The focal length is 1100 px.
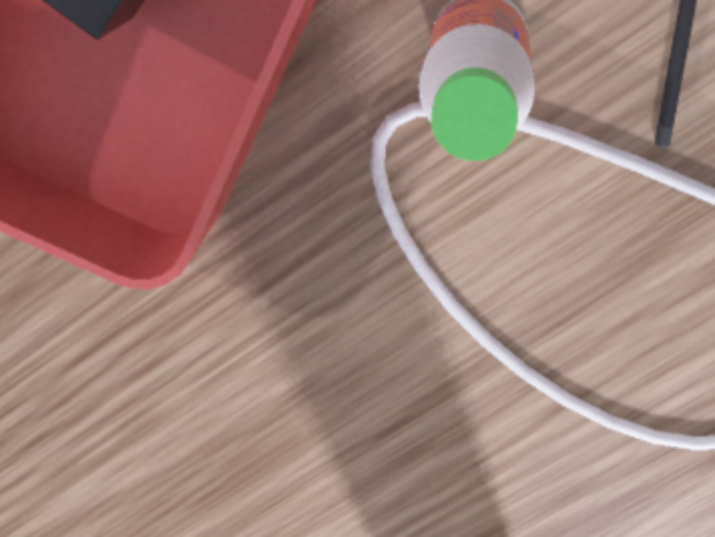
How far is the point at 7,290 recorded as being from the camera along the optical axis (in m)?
0.58

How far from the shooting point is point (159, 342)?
1.901 ft

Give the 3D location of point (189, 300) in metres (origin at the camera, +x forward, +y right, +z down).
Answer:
(0.568, -0.085, 0.016)

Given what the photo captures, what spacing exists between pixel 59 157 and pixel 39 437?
0.537 ft

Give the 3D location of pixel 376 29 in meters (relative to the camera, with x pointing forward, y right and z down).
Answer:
(0.501, 0.009, -0.109)

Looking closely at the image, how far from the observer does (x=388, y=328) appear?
56.1 cm

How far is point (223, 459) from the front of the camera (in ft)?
1.98

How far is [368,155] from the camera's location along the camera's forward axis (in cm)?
52.5

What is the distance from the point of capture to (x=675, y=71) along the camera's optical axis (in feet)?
1.59

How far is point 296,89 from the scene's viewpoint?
51.7 cm

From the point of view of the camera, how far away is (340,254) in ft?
1.80
